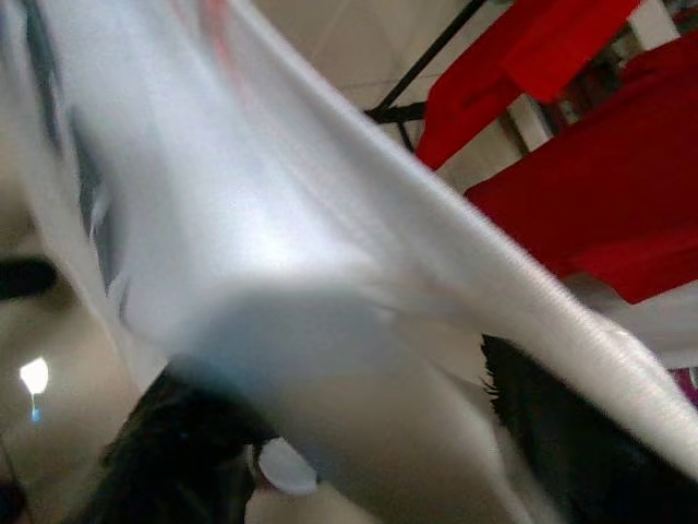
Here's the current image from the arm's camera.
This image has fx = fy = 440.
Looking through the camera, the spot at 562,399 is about 6.8 cm away.
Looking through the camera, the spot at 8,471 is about 62.6 cm away.
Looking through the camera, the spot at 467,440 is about 8.0 cm away.
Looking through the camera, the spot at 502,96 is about 68.6 cm away.
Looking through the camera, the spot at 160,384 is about 6.6 cm away.
